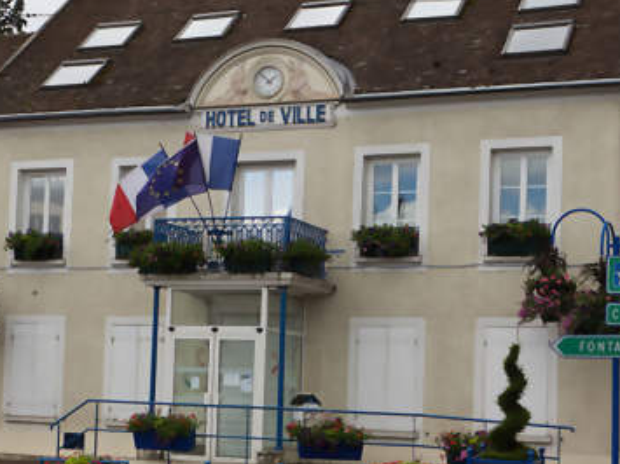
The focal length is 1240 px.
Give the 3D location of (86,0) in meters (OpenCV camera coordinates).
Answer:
(-4.62, -4.78, 25.69)

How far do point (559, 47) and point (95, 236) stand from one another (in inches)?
333

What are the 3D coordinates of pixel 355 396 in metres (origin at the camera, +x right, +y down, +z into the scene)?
(0.72, 2.61, 19.64)

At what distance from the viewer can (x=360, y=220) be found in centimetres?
2005

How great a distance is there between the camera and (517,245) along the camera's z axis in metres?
18.9

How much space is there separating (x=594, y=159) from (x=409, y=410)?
4782 mm

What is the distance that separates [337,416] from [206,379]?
2.12 m

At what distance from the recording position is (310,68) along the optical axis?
807 inches

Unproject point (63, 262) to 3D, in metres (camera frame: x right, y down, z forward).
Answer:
(-4.32, 0.54, 21.71)

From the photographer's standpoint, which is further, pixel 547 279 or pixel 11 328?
pixel 11 328

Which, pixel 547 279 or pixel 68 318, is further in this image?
pixel 68 318

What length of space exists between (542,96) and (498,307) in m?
3.30

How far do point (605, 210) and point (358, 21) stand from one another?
6083 mm

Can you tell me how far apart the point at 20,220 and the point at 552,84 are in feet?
32.0

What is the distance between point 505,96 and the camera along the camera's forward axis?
19.3 m

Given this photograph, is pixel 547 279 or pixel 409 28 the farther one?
pixel 409 28

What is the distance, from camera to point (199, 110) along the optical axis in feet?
69.3

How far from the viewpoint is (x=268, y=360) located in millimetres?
19010

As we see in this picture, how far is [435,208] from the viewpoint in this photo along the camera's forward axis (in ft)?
64.3

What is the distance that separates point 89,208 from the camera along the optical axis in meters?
21.7

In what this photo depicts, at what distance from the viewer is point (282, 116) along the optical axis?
20.6m
